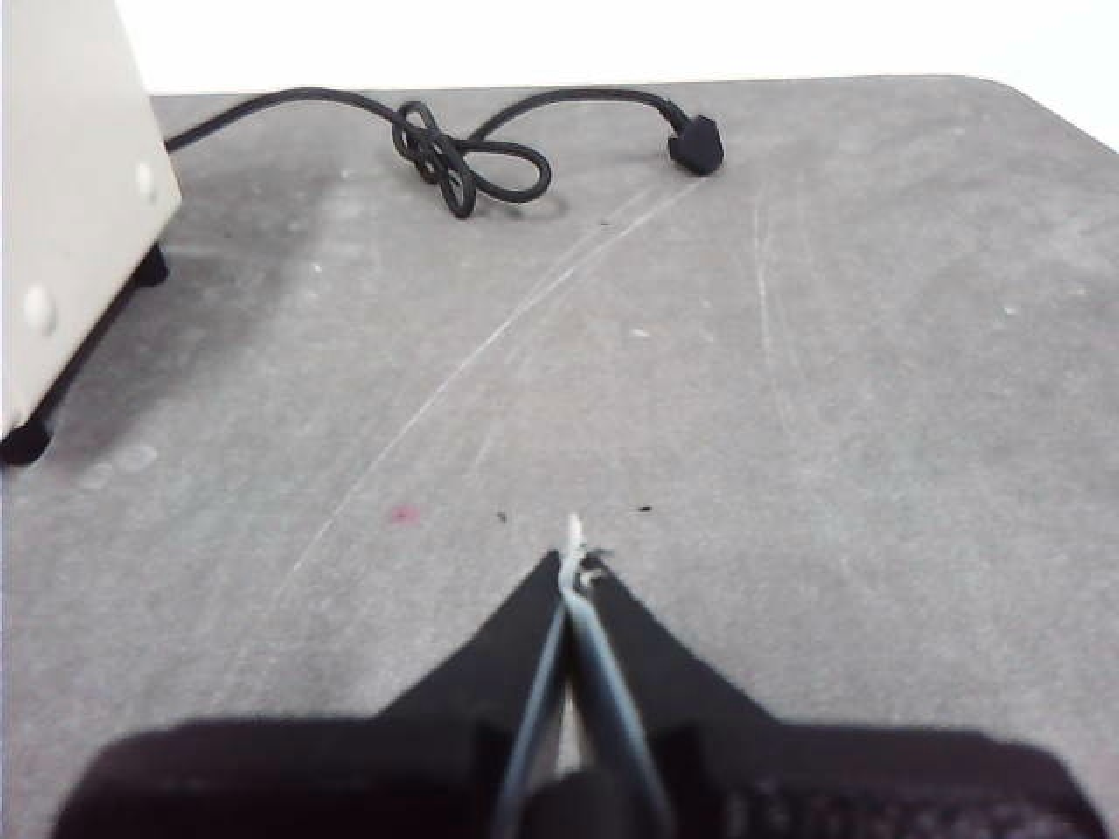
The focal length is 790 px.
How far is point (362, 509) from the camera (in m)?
0.29
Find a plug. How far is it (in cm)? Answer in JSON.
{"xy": [693, 142], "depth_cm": 52.7}
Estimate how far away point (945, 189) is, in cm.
51.1
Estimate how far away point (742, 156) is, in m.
0.56
